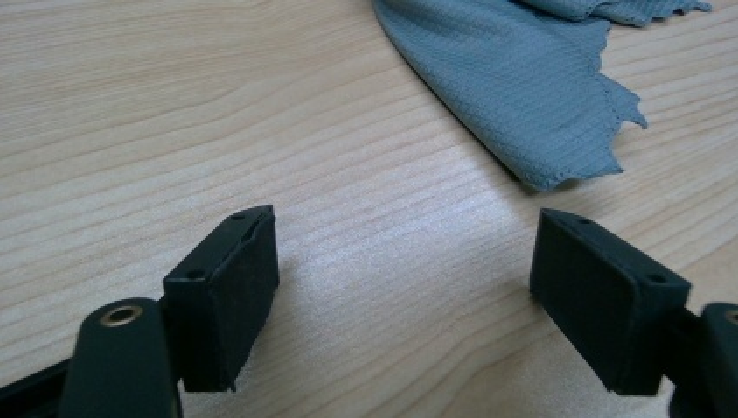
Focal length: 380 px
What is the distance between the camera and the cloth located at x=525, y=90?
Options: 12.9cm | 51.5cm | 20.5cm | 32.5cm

12.9cm

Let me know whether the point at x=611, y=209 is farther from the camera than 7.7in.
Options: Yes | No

No

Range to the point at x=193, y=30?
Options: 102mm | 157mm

157mm

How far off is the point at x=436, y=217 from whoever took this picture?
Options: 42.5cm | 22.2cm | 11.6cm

11.6cm

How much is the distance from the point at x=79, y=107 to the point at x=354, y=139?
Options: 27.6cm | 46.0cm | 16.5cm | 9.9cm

9.9cm

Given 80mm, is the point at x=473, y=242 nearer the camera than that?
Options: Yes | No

No

